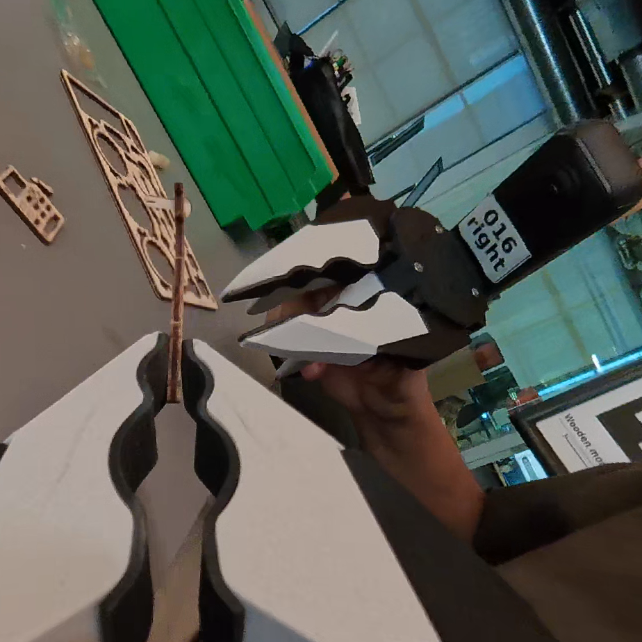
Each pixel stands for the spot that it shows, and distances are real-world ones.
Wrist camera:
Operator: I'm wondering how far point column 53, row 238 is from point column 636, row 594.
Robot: About 12.4 inches.
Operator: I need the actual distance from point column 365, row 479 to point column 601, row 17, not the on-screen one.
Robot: Estimated: 224.3 inches.
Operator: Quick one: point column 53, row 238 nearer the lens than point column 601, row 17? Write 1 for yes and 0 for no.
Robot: 1
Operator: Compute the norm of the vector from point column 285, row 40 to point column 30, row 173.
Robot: It's about 73.1 inches.
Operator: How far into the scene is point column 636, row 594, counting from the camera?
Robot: It's roughly 11.2 inches from the lens.
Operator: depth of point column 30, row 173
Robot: It's 10.2 inches away.
